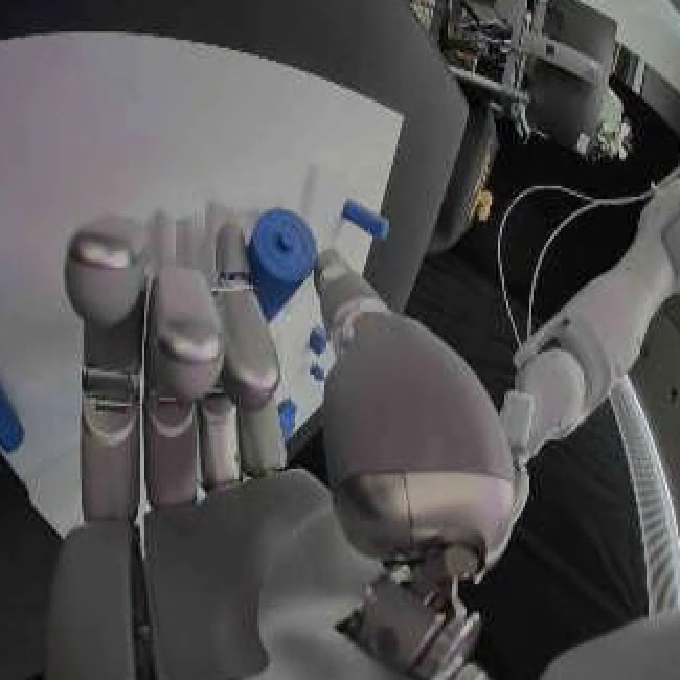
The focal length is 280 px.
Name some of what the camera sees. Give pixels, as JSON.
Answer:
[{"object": "blue cylinder", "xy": [279, 260]}]

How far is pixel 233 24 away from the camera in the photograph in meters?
0.093

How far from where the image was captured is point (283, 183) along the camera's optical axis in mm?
168

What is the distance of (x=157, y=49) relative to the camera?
0.070 meters

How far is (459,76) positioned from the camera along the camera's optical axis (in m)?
0.919

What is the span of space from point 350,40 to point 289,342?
221mm

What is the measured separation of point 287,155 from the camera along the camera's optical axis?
0.160 m

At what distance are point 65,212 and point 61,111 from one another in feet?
0.105

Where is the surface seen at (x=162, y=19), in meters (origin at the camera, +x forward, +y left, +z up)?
(0.067, 0.067, 0.105)

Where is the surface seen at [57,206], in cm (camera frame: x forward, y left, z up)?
(6.4, 10.5, 3.9)

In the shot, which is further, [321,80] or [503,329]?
[503,329]

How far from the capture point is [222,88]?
10.3 cm

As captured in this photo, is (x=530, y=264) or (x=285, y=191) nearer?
(x=285, y=191)

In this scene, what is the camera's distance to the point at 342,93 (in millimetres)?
175

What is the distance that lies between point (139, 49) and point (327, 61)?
0.133 m

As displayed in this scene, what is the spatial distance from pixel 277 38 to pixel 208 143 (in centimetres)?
6.7

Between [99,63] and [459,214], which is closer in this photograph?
[99,63]

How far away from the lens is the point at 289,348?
28.3 cm
